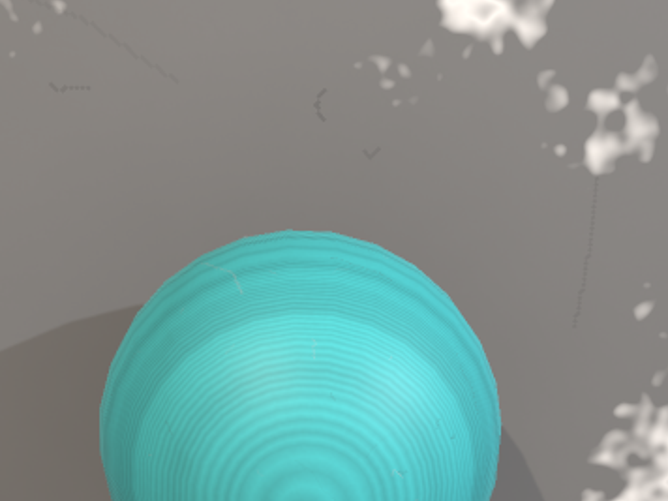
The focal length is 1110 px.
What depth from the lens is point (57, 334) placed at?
215 millimetres

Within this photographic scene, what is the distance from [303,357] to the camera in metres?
0.157

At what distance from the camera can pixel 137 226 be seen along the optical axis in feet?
0.694

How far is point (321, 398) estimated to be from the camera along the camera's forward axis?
0.507 feet

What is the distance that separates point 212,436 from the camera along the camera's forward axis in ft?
0.508

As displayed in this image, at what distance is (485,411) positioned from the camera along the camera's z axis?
0.560 feet

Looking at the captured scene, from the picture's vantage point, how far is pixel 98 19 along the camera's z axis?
20.4 centimetres

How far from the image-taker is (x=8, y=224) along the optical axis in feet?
0.689

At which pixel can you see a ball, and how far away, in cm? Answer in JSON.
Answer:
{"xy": [301, 432], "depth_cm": 15.3}
